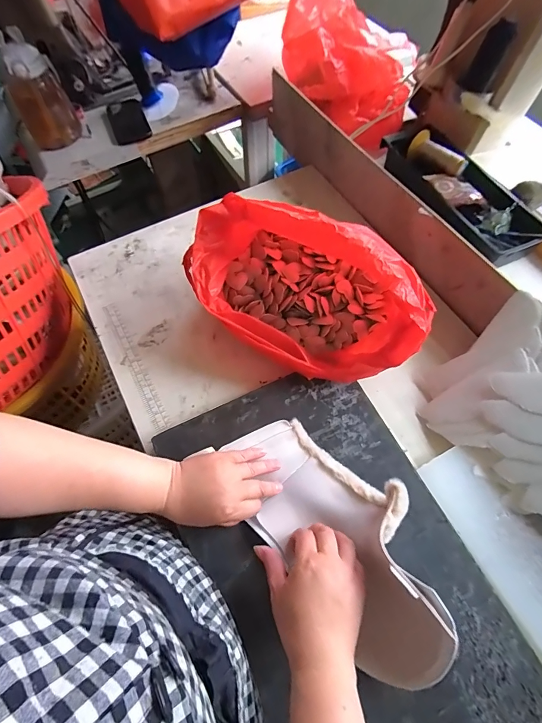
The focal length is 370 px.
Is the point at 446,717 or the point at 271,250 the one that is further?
the point at 271,250

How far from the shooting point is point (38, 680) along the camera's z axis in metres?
0.150

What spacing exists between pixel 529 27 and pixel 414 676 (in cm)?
90.8

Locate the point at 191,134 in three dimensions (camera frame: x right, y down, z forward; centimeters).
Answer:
(-19.5, -55.6, 89.6)

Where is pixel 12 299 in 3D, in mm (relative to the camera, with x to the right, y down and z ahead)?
(-435, -104, 614)

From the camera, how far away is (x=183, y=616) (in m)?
0.310

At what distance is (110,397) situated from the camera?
1.006 meters

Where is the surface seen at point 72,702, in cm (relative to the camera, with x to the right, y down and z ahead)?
(-8.2, 14.0, 15.1)

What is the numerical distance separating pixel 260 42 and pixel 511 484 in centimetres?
122.7

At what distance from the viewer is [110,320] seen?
622mm

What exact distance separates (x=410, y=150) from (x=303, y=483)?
2.227 ft

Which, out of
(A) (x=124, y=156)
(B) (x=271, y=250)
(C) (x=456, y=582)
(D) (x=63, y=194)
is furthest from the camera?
(D) (x=63, y=194)

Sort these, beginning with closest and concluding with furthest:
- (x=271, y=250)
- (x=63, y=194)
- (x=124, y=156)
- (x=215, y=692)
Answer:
(x=215, y=692), (x=271, y=250), (x=124, y=156), (x=63, y=194)

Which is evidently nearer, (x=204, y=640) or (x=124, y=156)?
(x=204, y=640)

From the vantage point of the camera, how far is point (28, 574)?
22.5cm

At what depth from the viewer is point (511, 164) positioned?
78.0 cm

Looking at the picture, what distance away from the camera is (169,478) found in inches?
15.04

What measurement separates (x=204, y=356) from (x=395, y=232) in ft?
1.270

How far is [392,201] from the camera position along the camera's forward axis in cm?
61.4

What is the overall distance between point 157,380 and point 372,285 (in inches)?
14.44

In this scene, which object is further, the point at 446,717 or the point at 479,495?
the point at 479,495

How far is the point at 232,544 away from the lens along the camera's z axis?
438mm

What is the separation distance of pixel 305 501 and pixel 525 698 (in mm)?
285
